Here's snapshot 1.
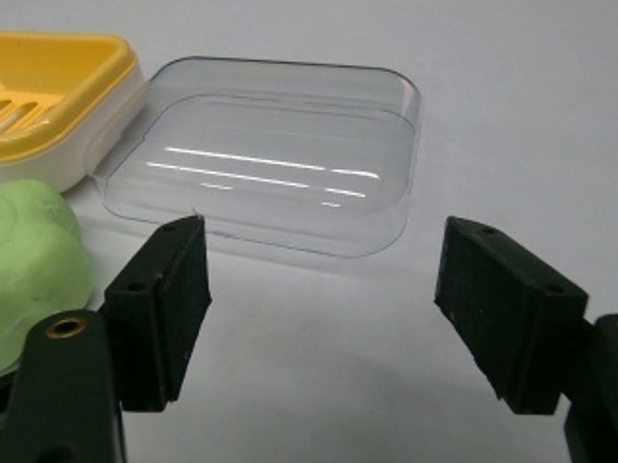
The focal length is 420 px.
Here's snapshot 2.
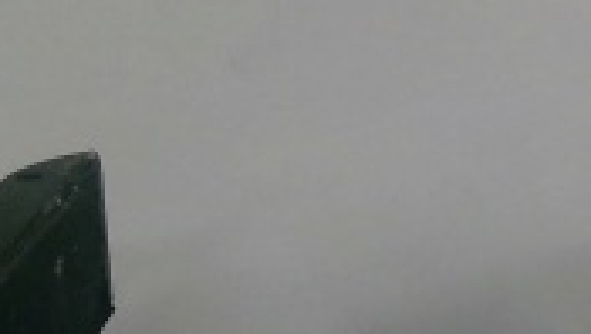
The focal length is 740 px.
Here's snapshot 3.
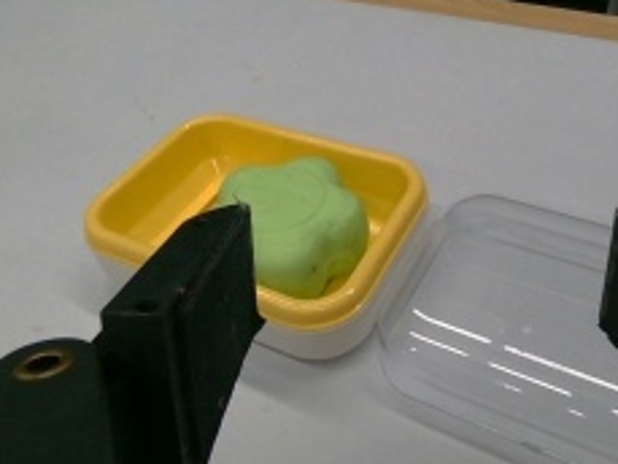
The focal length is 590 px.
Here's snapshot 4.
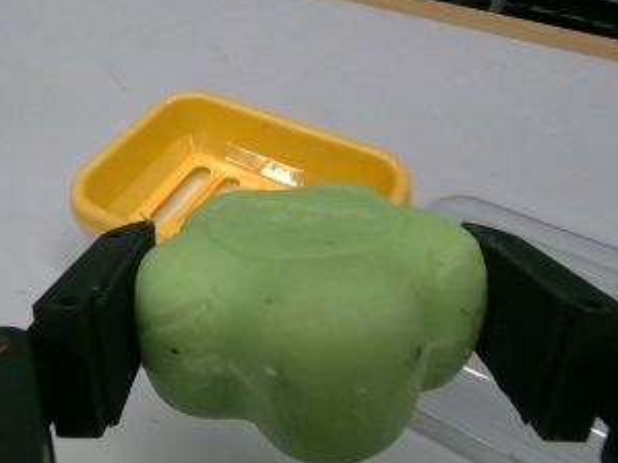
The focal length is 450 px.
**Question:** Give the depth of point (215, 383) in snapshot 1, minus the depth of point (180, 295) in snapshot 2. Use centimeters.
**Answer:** -5.4

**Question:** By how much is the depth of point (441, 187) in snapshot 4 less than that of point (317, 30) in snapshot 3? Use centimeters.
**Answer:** 18.0

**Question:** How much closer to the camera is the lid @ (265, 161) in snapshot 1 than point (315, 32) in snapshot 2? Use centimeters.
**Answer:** 5.9

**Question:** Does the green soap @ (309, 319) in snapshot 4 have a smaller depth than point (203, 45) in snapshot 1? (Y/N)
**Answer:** Y

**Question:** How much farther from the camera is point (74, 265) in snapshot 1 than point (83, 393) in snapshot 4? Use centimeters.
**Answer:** 6.0

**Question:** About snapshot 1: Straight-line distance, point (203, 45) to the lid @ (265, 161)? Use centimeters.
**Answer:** 13.3

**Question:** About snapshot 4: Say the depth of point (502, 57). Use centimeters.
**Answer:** 32.4

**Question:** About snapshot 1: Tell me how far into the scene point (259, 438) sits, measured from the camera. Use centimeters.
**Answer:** 11.3

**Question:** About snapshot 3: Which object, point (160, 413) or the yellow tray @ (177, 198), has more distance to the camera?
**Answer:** yellow tray @ (177, 198)

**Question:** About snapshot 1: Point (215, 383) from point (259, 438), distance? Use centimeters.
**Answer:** 2.1

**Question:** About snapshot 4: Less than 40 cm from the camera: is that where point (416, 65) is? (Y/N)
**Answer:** Y

